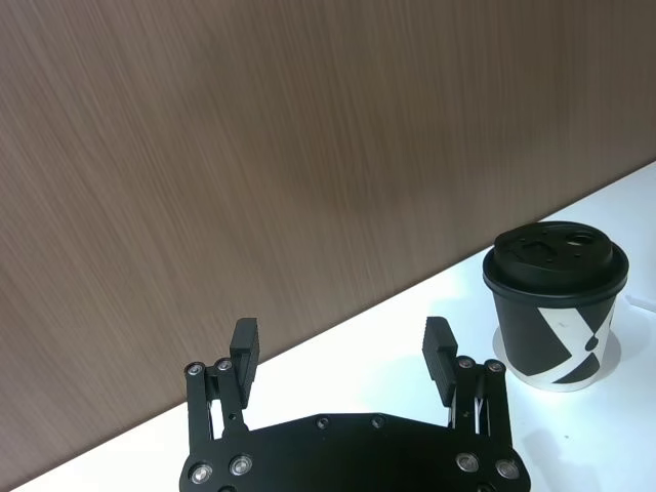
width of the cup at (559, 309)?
8.3 cm
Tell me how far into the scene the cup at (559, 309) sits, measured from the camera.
24.9 cm
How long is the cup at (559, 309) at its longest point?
12.2 cm
